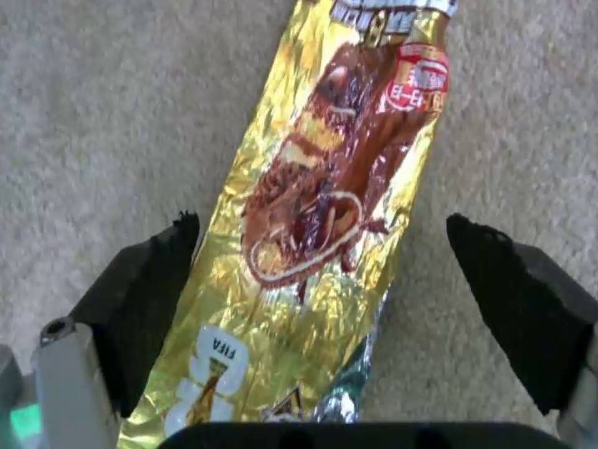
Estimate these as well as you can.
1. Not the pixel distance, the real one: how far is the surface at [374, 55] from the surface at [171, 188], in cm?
About 9.4 cm
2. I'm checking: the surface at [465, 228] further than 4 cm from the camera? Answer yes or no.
Yes
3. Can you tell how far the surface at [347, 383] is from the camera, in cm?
About 10.7 cm
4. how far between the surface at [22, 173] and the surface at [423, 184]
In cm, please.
About 17.5 cm
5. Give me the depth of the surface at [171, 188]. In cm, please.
About 13.1 cm
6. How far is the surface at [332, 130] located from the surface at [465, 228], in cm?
About 5.6 cm
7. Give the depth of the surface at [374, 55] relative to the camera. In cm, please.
About 11.9 cm
